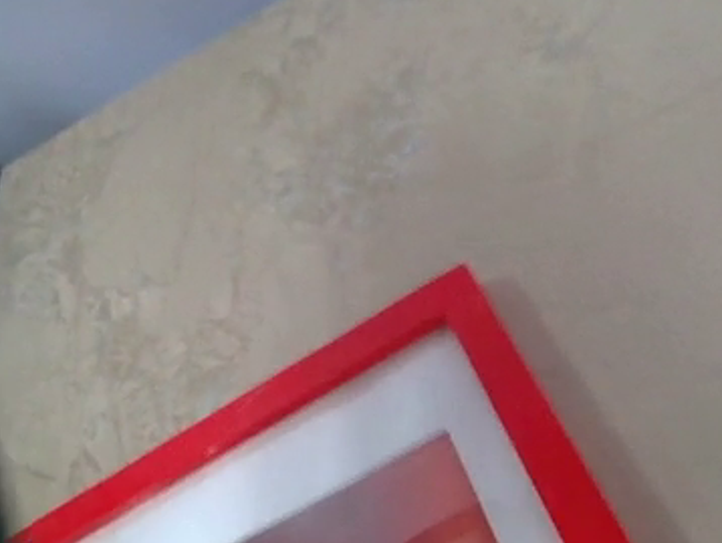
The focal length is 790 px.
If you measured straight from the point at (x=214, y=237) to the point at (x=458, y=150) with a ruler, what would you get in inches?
6.1
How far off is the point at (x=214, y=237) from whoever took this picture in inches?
18.7
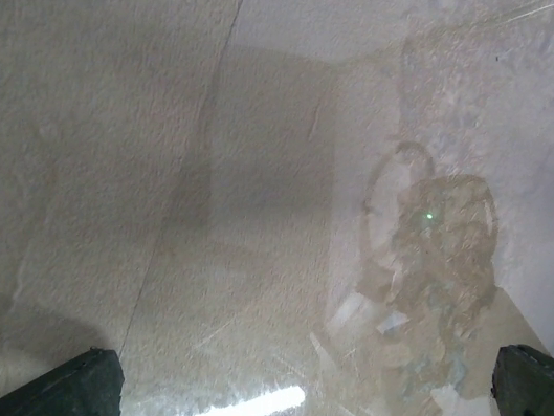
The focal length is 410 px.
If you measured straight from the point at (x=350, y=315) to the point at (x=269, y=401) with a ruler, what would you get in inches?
1.5
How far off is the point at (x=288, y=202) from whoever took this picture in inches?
4.7
